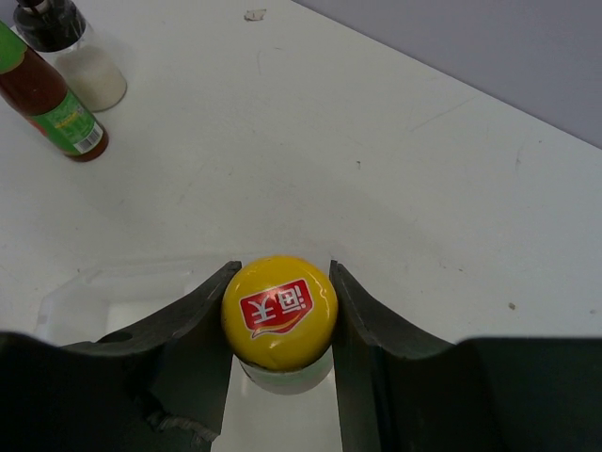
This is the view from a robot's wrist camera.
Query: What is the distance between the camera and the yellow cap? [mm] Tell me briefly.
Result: 98 mm, roughly.
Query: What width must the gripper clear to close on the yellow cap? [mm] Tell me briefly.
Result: I'd estimate 33 mm.
